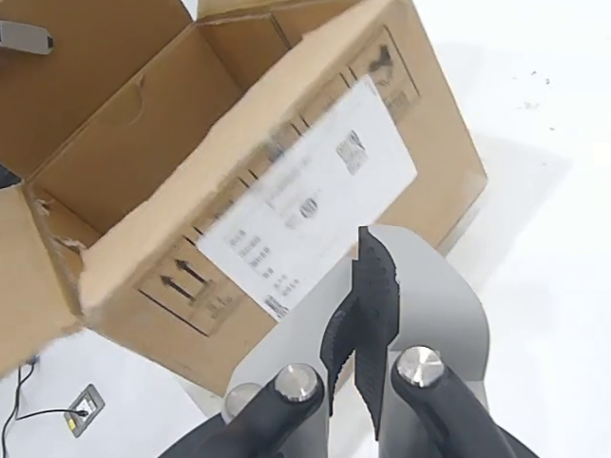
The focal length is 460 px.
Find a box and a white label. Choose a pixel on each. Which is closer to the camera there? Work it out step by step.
Box: pixel (159, 121), depth ≈ 41.0 cm
White label: pixel (340, 176), depth ≈ 25.3 cm
Compare the depths: 25.3 < 41.0
Closer to the camera: white label
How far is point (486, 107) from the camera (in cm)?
44.3
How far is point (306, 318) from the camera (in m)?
0.107
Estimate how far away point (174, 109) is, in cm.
41.4
